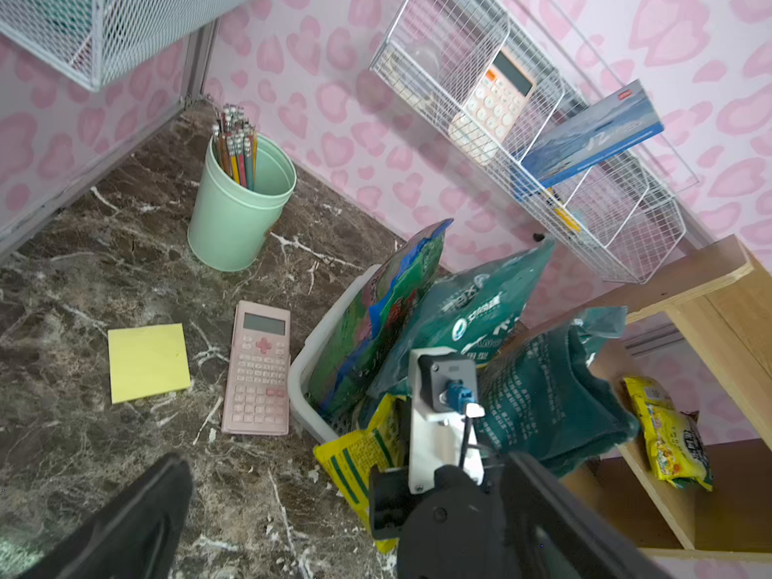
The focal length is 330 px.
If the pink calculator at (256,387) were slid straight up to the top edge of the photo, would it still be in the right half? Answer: no
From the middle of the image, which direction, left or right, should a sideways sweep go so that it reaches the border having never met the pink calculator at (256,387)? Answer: right
